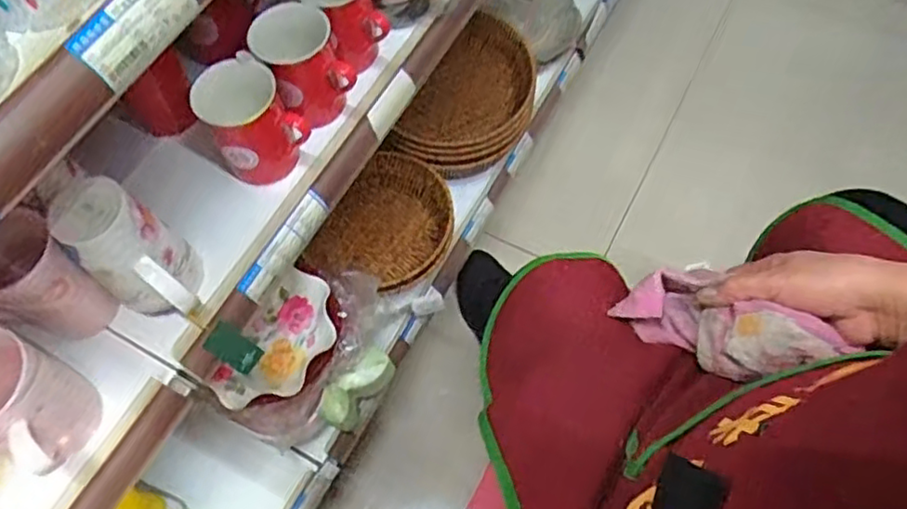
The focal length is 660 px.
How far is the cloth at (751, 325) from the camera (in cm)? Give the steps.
Edge pixels: (607, 312), (862, 350)
Physical span ≈ 19.8 cm
Span in pixels = √((862 − 607)² + (350 − 312)²) = 258 px
Distance = focal length × physical span ÷ span in pixels = 660 × 19.8 ÷ 258 = 50.7 cm
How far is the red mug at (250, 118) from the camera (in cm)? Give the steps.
Edge pixels: (213, 63), (285, 177)
Physical span ≈ 13.1 cm
Span in pixels = √((285 − 213)² + (177 − 63)²) = 135 px
Distance = focal length × physical span ÷ span in pixels = 660 × 13.1 ÷ 135 = 64.0 cm
